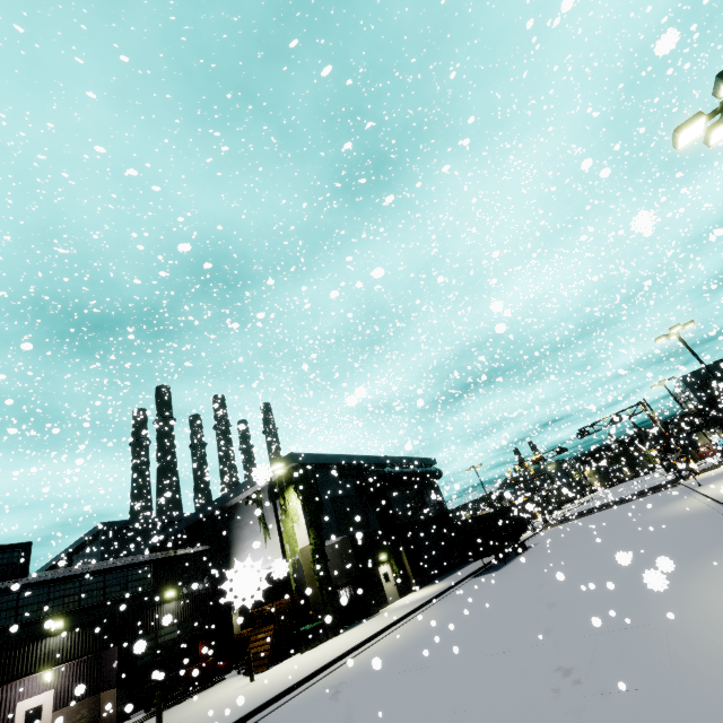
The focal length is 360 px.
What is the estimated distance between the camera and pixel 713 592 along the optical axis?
27.5 ft

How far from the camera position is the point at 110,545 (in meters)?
39.7

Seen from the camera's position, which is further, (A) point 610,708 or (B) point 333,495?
(B) point 333,495

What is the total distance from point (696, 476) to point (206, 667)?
47.1m

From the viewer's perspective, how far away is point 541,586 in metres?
15.3

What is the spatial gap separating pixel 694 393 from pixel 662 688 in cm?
8818

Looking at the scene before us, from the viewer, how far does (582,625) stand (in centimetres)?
934

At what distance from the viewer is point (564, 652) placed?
8125 millimetres

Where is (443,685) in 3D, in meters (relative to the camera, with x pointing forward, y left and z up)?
(8.80, -1.99, -7.88)

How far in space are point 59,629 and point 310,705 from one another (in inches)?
667

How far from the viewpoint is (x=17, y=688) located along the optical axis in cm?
1833

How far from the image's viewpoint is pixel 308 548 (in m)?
22.2

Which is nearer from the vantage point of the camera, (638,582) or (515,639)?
(515,639)

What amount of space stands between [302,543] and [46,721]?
583 inches

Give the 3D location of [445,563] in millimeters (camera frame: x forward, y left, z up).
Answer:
(31906, -7428, -17798)

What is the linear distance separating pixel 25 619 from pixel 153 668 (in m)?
7.37

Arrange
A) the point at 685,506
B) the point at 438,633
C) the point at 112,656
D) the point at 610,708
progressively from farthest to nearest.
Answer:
1. the point at 685,506
2. the point at 112,656
3. the point at 438,633
4. the point at 610,708

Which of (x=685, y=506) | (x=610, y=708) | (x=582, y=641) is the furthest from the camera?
(x=685, y=506)

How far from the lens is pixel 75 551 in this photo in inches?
1709

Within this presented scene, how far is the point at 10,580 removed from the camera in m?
20.8

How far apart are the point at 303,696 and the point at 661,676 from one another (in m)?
11.2

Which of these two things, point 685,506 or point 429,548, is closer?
point 685,506

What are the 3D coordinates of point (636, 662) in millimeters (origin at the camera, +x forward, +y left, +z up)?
(6574, -5003, -5475)
